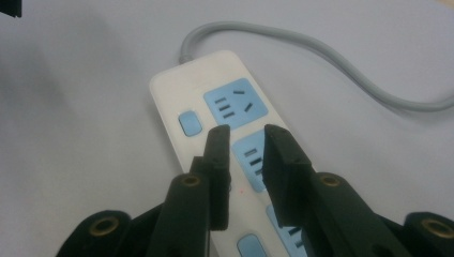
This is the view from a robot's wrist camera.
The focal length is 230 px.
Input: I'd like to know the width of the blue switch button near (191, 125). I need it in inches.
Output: 0.4
